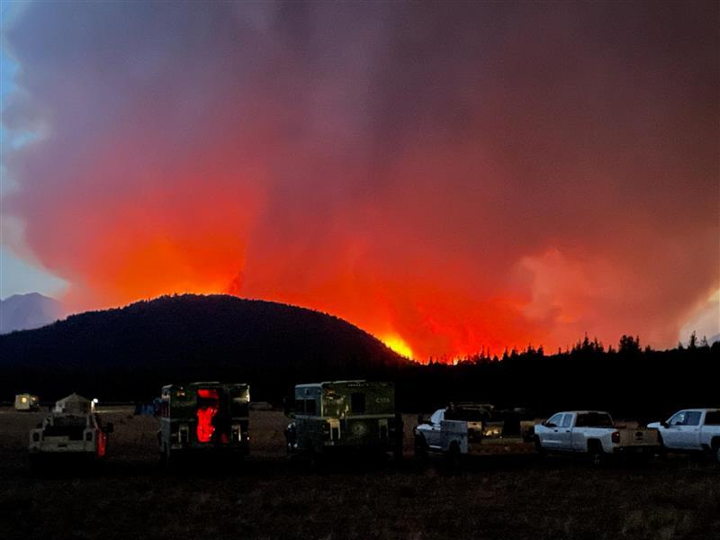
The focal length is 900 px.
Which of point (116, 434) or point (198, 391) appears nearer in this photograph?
point (198, 391)

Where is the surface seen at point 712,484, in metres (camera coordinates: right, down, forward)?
(8.73, 5.32, 22.22)

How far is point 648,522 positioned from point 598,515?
1.21m

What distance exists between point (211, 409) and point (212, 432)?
70cm

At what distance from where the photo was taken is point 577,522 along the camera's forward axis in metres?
16.3

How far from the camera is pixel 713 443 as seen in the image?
28.2m

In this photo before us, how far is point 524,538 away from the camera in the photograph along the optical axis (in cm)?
1472

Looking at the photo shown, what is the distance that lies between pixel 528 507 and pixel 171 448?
12.2 meters

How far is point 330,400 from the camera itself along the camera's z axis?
88.0 ft

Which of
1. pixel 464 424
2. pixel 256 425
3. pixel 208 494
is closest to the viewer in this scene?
pixel 208 494

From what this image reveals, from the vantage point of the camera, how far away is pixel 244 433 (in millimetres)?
27141

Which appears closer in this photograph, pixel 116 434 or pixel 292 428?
pixel 292 428

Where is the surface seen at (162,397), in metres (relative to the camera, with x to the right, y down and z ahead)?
(-6.20, 4.00, 28.14)

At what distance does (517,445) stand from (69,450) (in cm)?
1290

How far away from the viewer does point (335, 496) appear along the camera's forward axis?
67.5 ft

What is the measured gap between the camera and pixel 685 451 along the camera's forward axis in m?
29.5

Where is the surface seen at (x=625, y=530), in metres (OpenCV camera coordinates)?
(4.55, 4.45, 15.34)

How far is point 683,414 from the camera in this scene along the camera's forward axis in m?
30.2

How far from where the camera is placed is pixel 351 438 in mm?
26656

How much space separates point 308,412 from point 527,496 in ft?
32.2

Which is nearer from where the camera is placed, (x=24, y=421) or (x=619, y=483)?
(x=619, y=483)

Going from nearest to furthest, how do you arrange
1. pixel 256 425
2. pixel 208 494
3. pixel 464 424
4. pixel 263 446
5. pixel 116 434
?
pixel 208 494 < pixel 464 424 < pixel 263 446 < pixel 116 434 < pixel 256 425

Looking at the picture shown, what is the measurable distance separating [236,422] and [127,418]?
53.5 m
